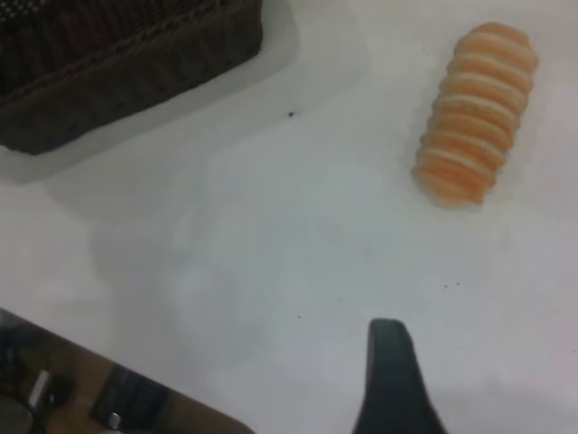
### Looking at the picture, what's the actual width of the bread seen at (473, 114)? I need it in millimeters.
It measures about 62 millimeters.

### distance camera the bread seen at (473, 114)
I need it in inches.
It's 15.7 inches away.

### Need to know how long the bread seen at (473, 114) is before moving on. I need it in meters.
It comes to about 0.145 meters.

